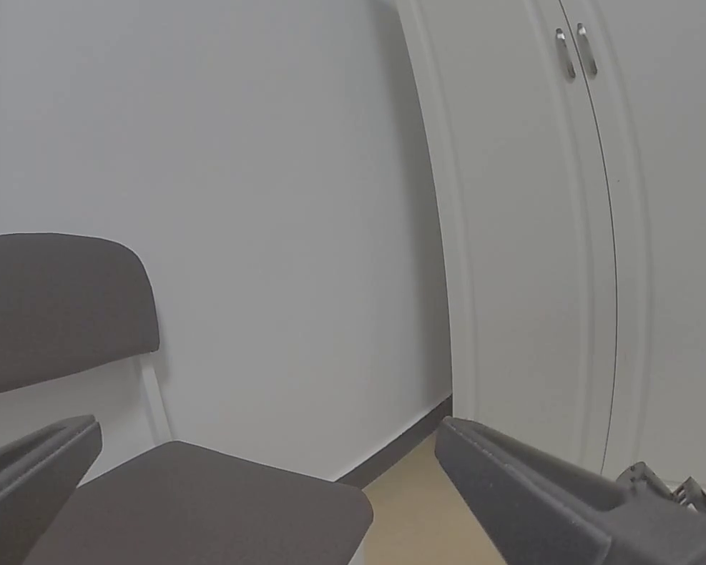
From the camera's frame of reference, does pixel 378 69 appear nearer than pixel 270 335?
No

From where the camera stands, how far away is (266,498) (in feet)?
1.376

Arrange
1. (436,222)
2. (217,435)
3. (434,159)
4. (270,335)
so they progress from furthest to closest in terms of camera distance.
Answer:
(436,222)
(434,159)
(270,335)
(217,435)

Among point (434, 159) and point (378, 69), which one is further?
point (378, 69)

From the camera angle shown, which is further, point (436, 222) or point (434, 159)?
point (436, 222)

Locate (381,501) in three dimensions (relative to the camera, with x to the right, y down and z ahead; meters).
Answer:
(0.103, 0.621, 0.996)

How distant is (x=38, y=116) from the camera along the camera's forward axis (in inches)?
16.68

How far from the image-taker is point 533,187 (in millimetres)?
773

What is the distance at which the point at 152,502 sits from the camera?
1.287 feet

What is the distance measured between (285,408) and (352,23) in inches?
45.45

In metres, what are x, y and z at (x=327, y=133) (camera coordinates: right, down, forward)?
(-0.059, -0.395, 0.937)

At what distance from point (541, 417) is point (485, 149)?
634 mm

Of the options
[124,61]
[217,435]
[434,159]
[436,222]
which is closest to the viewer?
[124,61]

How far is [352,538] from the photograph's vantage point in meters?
0.363

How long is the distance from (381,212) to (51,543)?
1057 mm

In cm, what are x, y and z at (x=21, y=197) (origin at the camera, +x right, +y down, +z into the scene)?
(-51.2, -12.6, 41.9)

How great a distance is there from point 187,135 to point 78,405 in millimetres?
543

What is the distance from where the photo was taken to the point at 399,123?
120.0cm

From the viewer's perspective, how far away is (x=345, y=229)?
98.8 centimetres

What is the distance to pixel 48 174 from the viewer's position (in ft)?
1.471

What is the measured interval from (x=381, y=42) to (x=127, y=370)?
126.3cm

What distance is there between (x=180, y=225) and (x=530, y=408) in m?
0.887

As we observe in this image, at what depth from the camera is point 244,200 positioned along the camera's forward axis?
74.7cm
